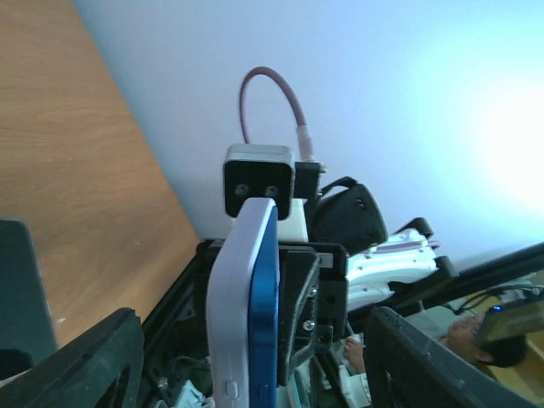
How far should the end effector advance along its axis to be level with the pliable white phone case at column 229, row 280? 5 mm.
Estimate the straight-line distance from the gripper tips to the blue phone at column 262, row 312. 6 mm.
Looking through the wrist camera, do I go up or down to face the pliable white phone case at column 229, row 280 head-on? Up.
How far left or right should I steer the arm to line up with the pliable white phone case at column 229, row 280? Left by 6 mm.
